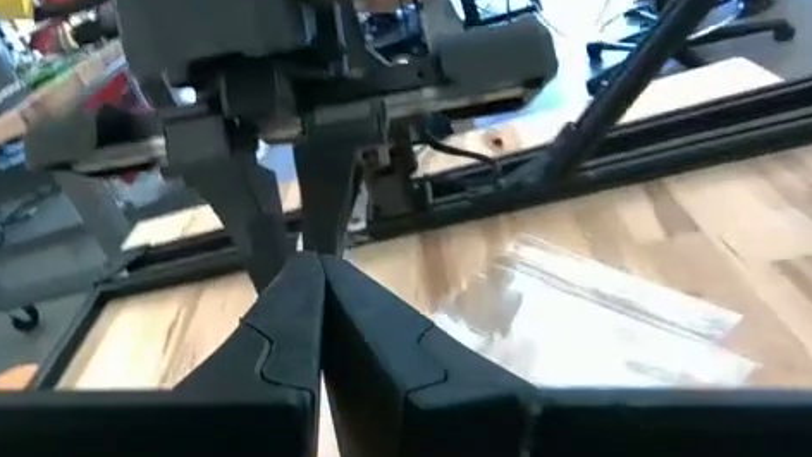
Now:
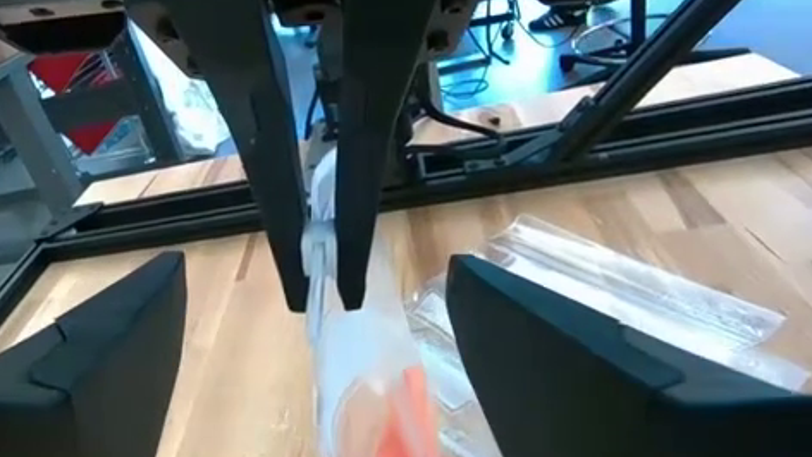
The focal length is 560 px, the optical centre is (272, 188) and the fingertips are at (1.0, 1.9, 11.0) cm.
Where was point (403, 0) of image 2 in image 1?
[335, 159]
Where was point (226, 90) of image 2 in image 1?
[230, 217]
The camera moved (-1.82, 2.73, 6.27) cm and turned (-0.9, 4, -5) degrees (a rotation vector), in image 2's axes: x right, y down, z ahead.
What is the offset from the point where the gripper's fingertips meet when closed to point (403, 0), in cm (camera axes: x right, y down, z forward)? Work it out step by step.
Same point in image 1: (335, 159)
Lens distortion: small
Corrected for the turn = (335, 159) rotated by (0.9, -4, 5) degrees = (298, 154)
Disparity in y = 154 − 0 = 154 px
Pixels from centre = 154 − 188 = -34 px
Depth = (focal length × move down − pixels from centre × move ahead) ÷ disparity = (560 × 2.73 − (-34) × 6.27) ÷ 154 = (1528.8 − (-213.18)) ÷ 154 = 1741.98 ÷ 154 = 11.3 cm
Right of the camera = (x − centre x) × depth ÷ focal length = (403 − 272) × 11.3 ÷ 560 = 2.6 cm
Down from the camera = (y − centre y) × depth ÷ focal length = (0 − 188) × 11.3 ÷ 560 = -3.8 cm
Offset = (right, down, depth) − fingertips = (2.6, -3.8, 11.3) − (1.0, 1.9, 11.0) = (1.6, -5.7, 0.3) cm
Would closing now pinch that exact spot? no
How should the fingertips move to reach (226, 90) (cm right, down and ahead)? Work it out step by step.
Same point in image 1: (230, 217)
Lens distortion: small
Corrected for the turn = (230, 217) rotated by (0.9, -4, 5) degrees = (188, 203)
Disparity in y = 203 − 90 = 113 px
Pixels from centre = 203 − 188 = 15 px
Depth = (focal length × move down − pixels from centre × move ahead) ÷ disparity = (560 × 2.73 − 15 × 6.27) ÷ 113 = (1528.8 − 94.05) ÷ 113 = 1434.75 ÷ 113 = 12.7 cm
Right of the camera = (x − centre x) × depth ÷ focal length = (226 − 272) × 12.7 ÷ 560 = -1.0 cm
Down from the camera = (y − centre y) × depth ÷ focal length = (90 − 188) × 12.7 ÷ 560 = -2.2 cm
Offset = (right, down, depth) − fingertips = (-1.0, -2.2, 12.7) − (1.0, 1.9, 11.0) = (-2.0, -4.1, 1.7) cm
Would closing now pinch that exact spot? no
